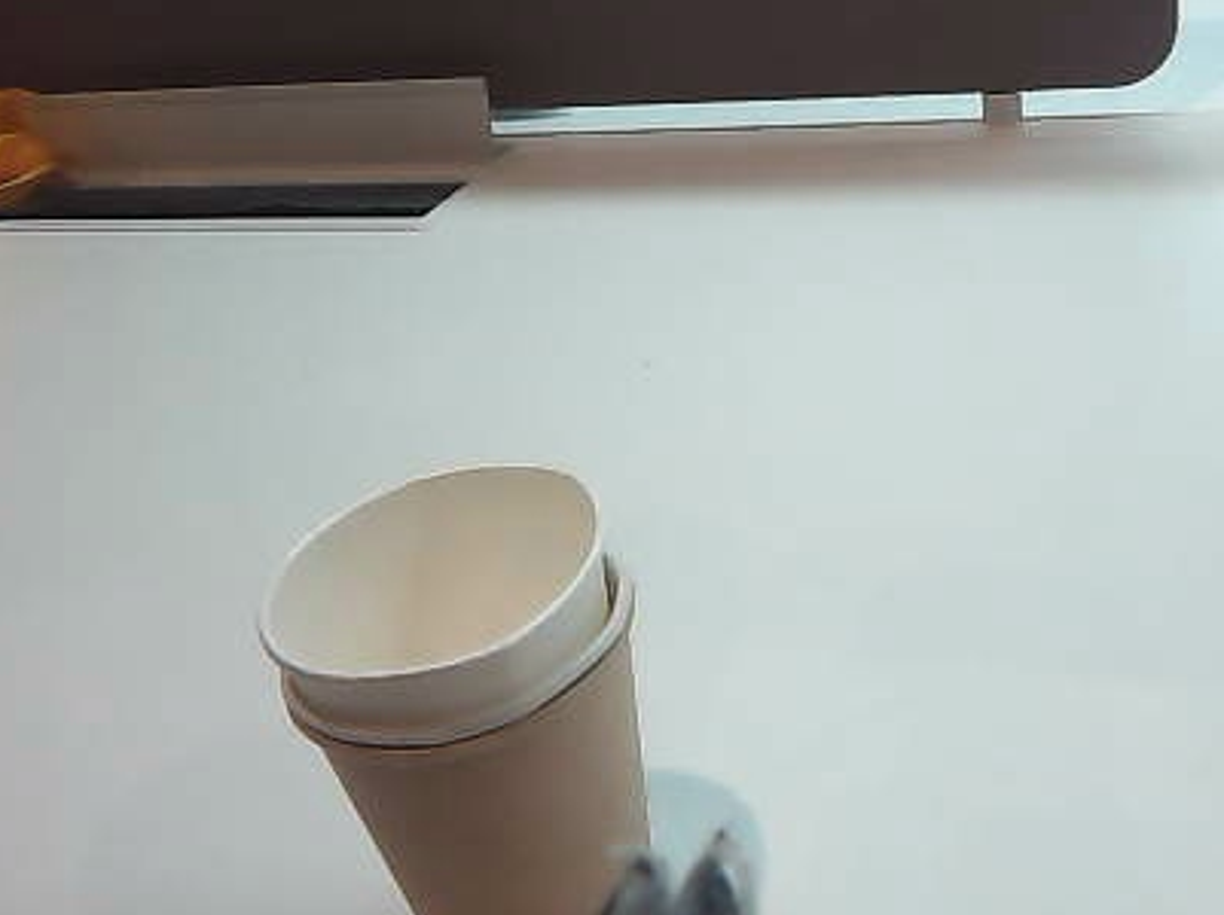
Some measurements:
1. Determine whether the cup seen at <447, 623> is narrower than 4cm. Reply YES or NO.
NO
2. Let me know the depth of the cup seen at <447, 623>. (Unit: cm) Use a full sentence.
The cup seen at <447, 623> lies at roughly 34.0cm from the camera.
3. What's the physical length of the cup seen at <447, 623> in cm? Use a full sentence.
In the real world, the longest dimension of the cup seen at <447, 623> is about 10.6cm.
